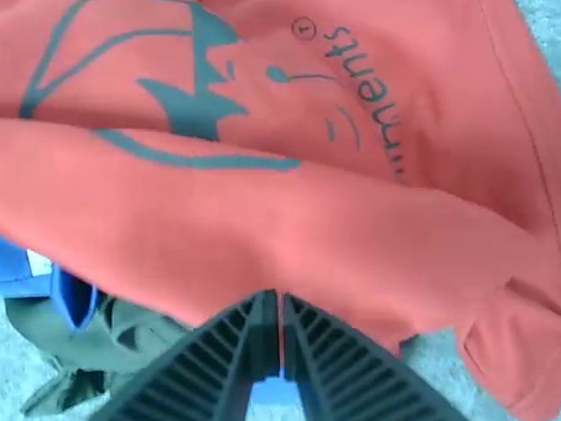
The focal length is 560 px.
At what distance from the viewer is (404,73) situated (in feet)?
0.86

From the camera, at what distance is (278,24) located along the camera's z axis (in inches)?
10.48

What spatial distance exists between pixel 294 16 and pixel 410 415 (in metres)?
0.22

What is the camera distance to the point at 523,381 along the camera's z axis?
9.65 inches

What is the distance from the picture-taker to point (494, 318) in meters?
0.25

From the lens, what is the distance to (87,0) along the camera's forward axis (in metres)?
0.19

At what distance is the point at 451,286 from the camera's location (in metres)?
0.21

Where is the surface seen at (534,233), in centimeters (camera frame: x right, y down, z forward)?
(11.2, 1.0, 24.7)

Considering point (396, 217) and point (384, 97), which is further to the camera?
point (384, 97)

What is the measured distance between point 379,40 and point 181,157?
149 millimetres

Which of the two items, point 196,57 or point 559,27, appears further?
point 559,27

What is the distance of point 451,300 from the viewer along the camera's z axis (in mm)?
211

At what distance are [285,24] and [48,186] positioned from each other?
158 mm

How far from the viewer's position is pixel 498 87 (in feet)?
0.84

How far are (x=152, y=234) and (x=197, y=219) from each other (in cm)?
1.3

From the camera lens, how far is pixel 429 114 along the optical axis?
261 mm

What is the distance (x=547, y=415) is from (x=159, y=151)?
0.685ft

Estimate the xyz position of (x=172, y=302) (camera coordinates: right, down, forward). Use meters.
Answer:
(-0.030, 0.025, 0.156)

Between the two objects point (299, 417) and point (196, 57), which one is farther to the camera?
point (299, 417)

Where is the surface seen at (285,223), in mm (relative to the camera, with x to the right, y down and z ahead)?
(2, 4, 169)

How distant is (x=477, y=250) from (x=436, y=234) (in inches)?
0.99
